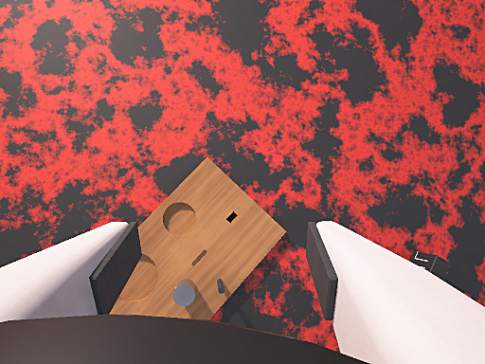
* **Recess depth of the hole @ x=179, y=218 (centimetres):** 0.6
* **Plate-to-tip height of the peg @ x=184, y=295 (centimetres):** 2.4
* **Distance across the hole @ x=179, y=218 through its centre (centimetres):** 3.3
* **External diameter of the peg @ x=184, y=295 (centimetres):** 1.9
